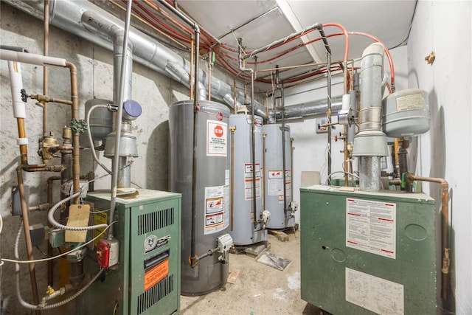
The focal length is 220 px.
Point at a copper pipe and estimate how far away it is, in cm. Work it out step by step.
Pixel: (28, 234)
Edge pixels: (19, 165), (37, 313)
Size in pixels = sqrt((37 - 19)^2 + (313 - 165)^2) = 149 px
True size ≈ 74.4 cm
Distance = focal length * true size / size in pixels = 220 * 74.4 / 149 = 109.9 cm
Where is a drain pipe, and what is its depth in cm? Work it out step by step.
Pixel: (252, 134)
Edge pixels: (240, 38), (257, 226)
Size in pixels = sqrt((257 - 240)^2 + (226 - 38)^2) = 189 px
True size ≈ 178.6 cm
Distance = focal length * true size / size in pixels = 220 * 178.6 / 189 = 207.9 cm
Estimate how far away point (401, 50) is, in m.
2.464
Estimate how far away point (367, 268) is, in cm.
119.9
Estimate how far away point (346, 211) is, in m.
1.272
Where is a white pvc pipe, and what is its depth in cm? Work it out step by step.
Pixel: (16, 89)
Edge pixels: (12, 61), (20, 117)
Size in pixels = sqrt((20 - 12)^2 + (117 - 61)^2) = 57 px
True size ≈ 27.7 cm
Distance = focal length * true size / size in pixels = 220 * 27.7 / 57 = 106.9 cm
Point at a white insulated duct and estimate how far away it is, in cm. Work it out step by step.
Pixel: (370, 119)
Edge pixels: (369, 190), (372, 44)
Size in pixels = sqrt((372 - 369)^2 + (190 - 44)^2) = 146 px
True size ≈ 83.6 cm
Distance = focal length * true size / size in pixels = 220 * 83.6 / 146 = 126.0 cm
